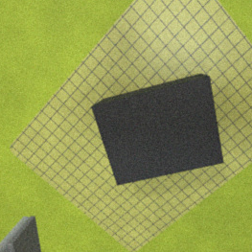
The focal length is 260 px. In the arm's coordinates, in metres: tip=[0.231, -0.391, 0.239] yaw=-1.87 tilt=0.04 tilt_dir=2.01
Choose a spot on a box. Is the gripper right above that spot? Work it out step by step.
Box: at (160, 129)
Where the gripper would land: (160, 125)
Error right in the image ≈ 0.001 m
Error up in the image ≈ -0.006 m
Image right, in the arm's axes = (cos(yaw), sin(yaw)) = (cos(-1.87), sin(-1.87)) = (-0.295, -0.956)
Image up, in the arm's axes = (-sin(yaw), cos(yaw)) = (0.956, -0.295)
Move = error right · image right + error up · image up = 0.001 · (-0.295, -0.956) + (-0.006) · (0.956, -0.295) = (-0.006, 0.001) m
New position = tip + move = (0.231, -0.391) + (-0.006, 0.001) = (0.225, -0.390) m
Distance to move = √((-0.006)² + 0.001²) = 0.006 m
Lined up (within 0.02 m)? 0.006 < 0.02, so yes
